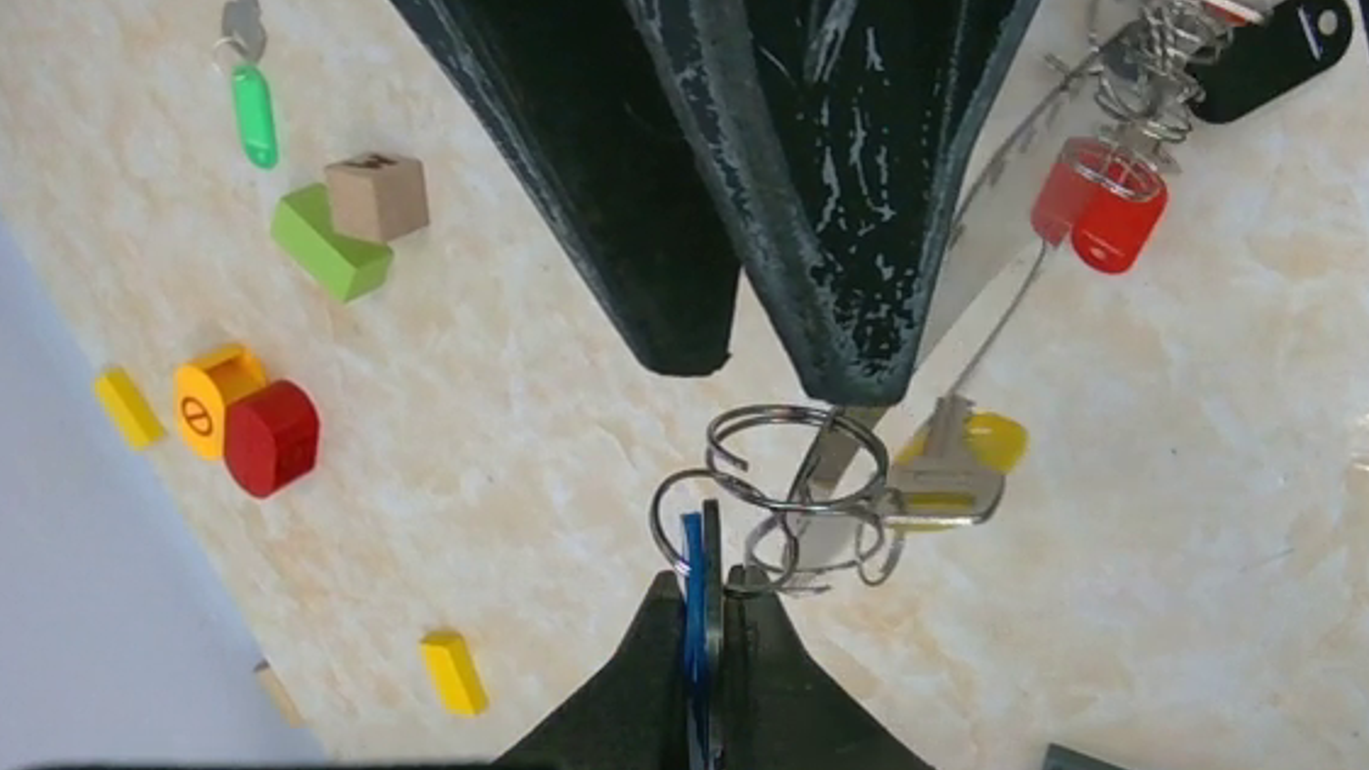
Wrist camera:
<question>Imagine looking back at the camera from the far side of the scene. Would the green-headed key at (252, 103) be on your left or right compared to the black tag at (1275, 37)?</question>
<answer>Right</answer>
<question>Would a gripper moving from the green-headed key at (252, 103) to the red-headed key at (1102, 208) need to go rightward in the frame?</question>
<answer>Yes</answer>
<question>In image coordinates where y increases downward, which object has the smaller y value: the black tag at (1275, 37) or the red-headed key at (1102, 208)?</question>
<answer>The black tag</answer>
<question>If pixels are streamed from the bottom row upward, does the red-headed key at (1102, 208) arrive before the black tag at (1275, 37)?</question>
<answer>Yes</answer>
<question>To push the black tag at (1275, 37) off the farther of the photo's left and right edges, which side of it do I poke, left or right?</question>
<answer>Right</answer>
